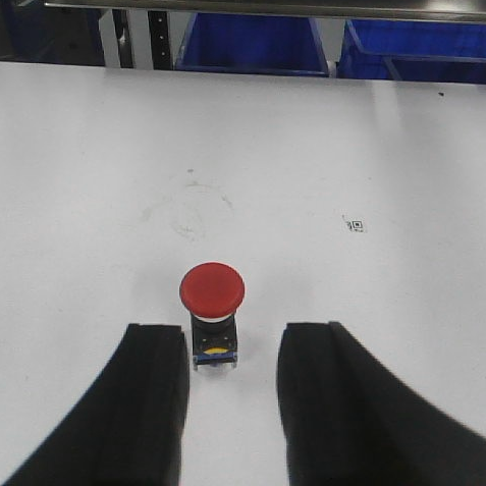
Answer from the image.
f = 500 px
Question: teleop here, will the red button seen at x=212, y=289 fit between the pads at 7 centimetres open?
Answer: yes

Question: Distance of the red button seen at x=212, y=289 from the lens?
Answer: 29.7 centimetres

